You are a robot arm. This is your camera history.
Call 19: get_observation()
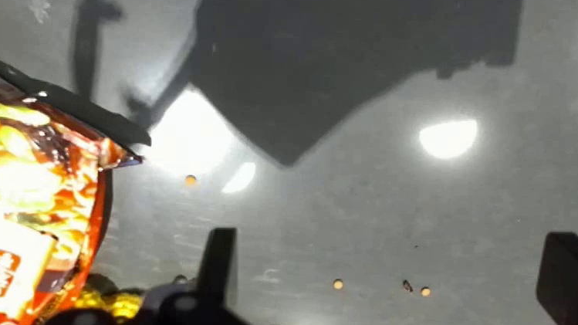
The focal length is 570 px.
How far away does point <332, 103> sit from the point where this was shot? 12.7 in
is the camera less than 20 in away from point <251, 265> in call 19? yep
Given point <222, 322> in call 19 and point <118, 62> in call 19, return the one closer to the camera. point <222, 322> in call 19
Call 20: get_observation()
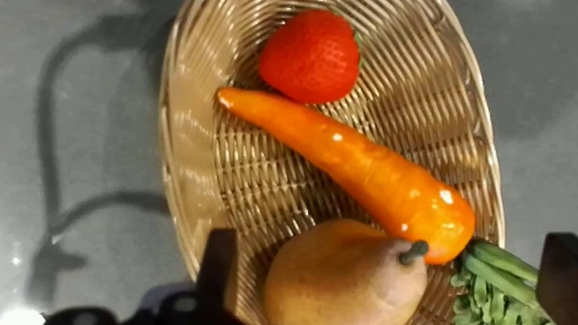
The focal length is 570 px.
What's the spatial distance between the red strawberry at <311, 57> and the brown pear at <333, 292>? 4.2 in
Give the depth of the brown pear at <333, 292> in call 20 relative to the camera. 8.9 in
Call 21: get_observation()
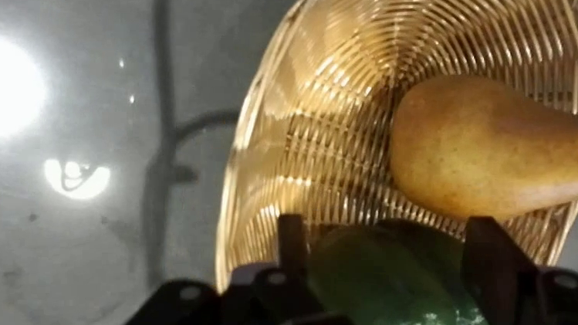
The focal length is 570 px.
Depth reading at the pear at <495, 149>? 9.3 in
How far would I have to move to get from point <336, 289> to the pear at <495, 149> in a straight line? 3.5 in
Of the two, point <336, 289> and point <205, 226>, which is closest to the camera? point <336, 289>
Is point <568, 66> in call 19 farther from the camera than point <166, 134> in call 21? yep
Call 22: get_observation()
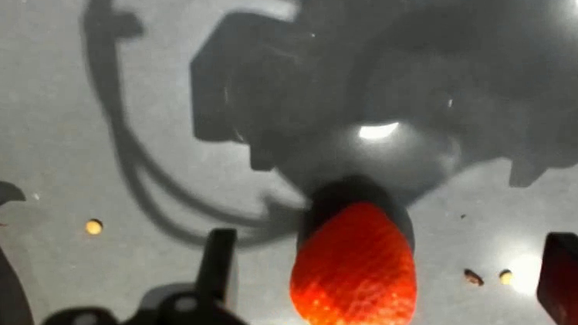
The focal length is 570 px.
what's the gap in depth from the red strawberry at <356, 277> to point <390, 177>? 1.2 in
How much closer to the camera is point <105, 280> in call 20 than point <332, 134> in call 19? 2.3 in
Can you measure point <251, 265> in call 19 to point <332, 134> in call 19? 3.7 in
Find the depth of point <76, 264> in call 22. 9.3 in
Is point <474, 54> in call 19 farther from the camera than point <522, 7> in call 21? yep
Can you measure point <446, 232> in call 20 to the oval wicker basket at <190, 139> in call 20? 5.0 in
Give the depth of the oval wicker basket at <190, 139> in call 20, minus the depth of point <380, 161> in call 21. -1.5 in
